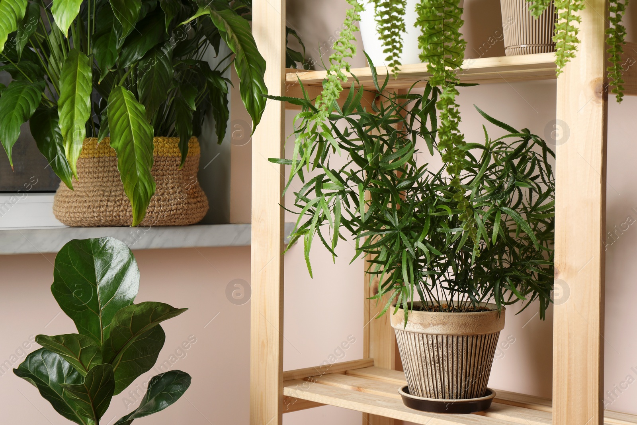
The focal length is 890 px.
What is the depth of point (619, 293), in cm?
141.0
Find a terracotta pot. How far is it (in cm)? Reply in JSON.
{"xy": [448, 350], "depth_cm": 125.8}
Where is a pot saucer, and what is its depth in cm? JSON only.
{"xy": [446, 403], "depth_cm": 126.0}
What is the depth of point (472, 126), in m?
1.588
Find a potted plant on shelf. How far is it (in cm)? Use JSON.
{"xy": [431, 233], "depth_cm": 127.4}
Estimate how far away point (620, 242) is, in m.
1.404
